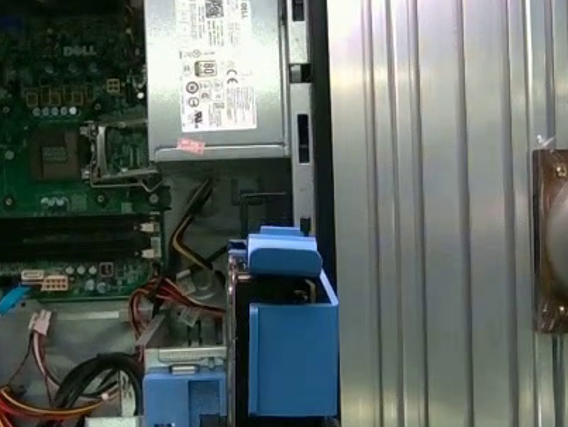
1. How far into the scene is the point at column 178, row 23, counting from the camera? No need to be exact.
31 centimeters
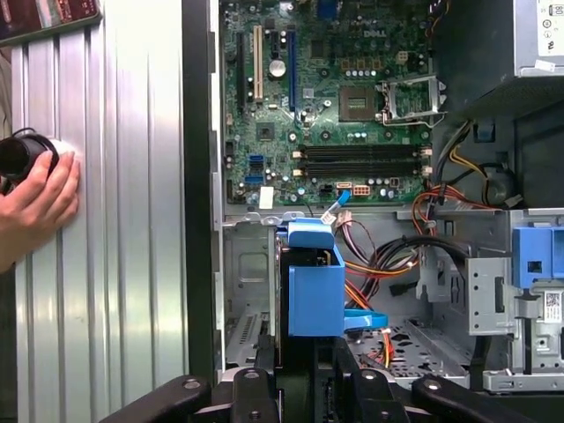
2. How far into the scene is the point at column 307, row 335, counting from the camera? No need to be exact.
12 centimeters
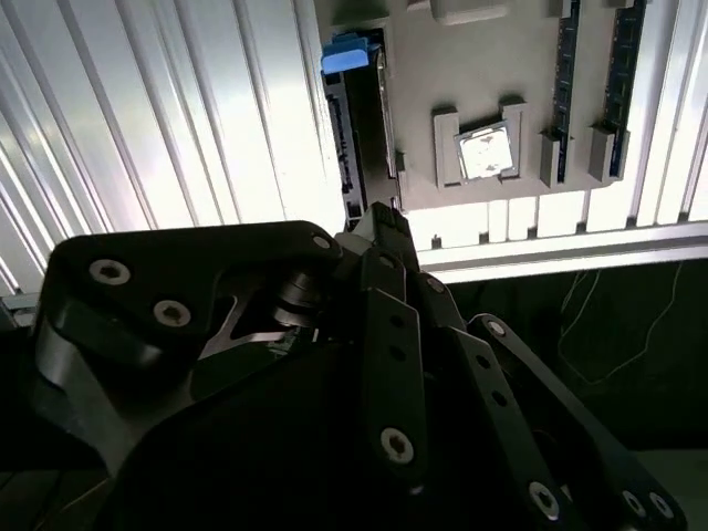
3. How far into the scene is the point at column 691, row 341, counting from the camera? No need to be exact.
143 centimeters
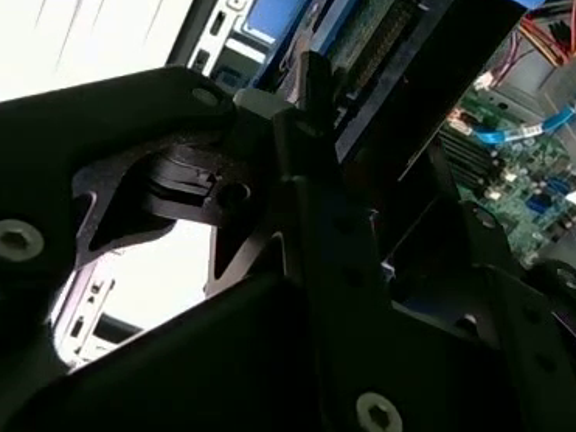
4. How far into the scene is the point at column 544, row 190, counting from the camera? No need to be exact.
50 centimeters
